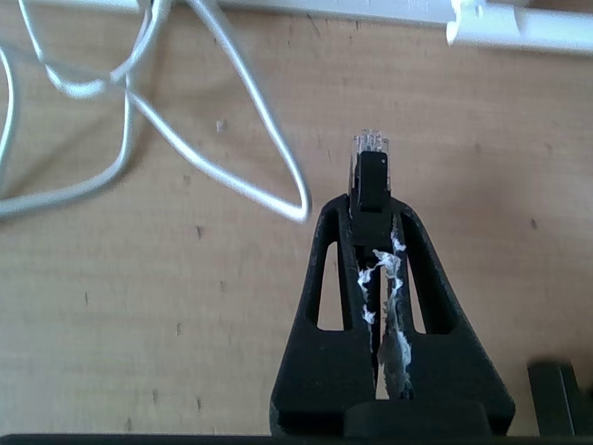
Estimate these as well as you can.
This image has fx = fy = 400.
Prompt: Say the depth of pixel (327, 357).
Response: 3.0 in

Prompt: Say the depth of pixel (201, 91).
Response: 6.5 in

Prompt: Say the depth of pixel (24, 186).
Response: 6.1 in

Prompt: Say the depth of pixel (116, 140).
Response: 6.2 in

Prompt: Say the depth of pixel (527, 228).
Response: 5.6 in

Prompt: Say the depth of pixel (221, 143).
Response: 6.2 in

